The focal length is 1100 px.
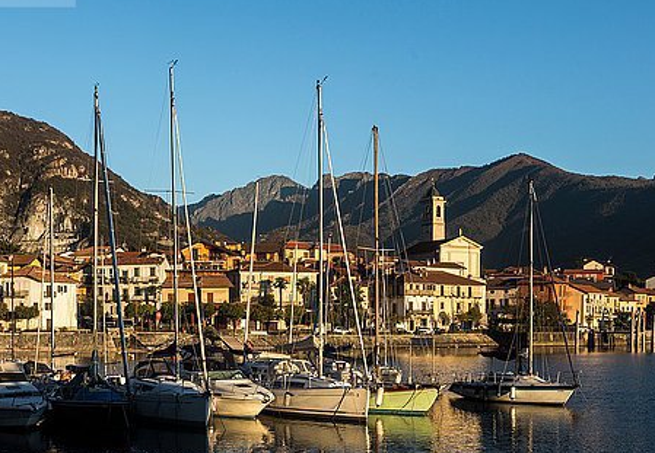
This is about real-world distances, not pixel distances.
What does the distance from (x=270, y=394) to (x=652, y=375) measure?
45.1 metres

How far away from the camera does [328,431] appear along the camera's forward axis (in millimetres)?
42770

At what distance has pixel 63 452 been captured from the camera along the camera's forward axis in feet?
124

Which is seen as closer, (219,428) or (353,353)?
(219,428)

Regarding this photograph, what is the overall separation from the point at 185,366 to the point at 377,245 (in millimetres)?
10142

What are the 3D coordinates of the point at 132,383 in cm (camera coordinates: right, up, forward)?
(-780, -629, 4371)

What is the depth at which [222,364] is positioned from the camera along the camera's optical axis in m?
48.8

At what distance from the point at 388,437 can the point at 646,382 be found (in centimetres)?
3691

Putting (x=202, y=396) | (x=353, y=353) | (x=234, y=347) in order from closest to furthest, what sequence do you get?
(x=202, y=396) → (x=234, y=347) → (x=353, y=353)

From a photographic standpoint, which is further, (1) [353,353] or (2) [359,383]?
(1) [353,353]

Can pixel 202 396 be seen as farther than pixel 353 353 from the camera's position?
No

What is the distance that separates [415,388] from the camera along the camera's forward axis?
47.1 m

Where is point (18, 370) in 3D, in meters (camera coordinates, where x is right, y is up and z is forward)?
(-13.39, -6.26, 47.25)

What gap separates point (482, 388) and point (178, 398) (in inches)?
779

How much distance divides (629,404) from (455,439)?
1942 cm

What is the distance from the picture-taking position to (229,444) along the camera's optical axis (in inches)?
1556

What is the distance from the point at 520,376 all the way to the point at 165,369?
19289mm

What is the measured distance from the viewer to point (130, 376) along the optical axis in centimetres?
4647

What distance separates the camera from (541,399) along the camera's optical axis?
5456 centimetres

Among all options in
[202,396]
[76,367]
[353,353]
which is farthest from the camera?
[353,353]

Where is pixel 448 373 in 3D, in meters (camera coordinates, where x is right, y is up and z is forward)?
(8.42, -10.26, 76.92)

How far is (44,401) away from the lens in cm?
4168

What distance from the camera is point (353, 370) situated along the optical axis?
1833 inches
